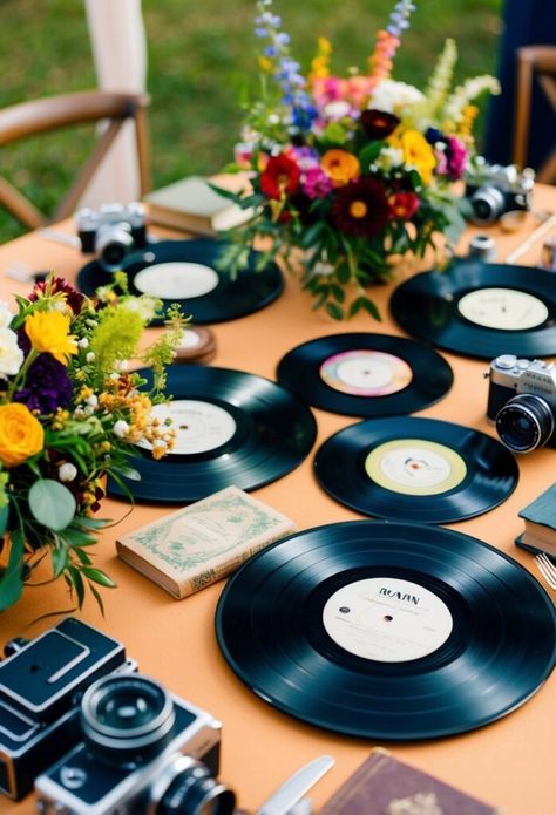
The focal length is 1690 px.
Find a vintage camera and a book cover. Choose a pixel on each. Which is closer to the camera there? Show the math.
Vintage camera: pixel (497, 190), depth ≈ 273.4 cm
Book cover: pixel (203, 541), depth ≈ 196.0 cm
Compare the depths: 196.0 < 273.4
Closer to the camera: book cover
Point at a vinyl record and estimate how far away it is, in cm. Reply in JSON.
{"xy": [223, 436], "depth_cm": 215.8}
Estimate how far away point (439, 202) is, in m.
2.487
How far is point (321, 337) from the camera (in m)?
2.395
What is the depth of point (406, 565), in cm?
192.6
